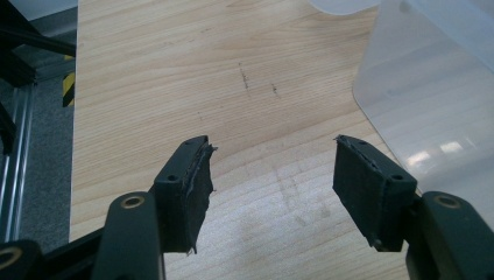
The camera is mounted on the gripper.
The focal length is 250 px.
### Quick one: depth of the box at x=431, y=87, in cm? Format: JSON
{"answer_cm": 11.9}

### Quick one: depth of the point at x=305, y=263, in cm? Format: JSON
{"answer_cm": 14.5}

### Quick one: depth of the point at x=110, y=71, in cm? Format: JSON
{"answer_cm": 23.6}

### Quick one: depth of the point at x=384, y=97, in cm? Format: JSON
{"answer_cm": 15.6}

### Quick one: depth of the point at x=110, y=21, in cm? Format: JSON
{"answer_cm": 27.0}

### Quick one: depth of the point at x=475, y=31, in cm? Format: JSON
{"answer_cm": 8.8}

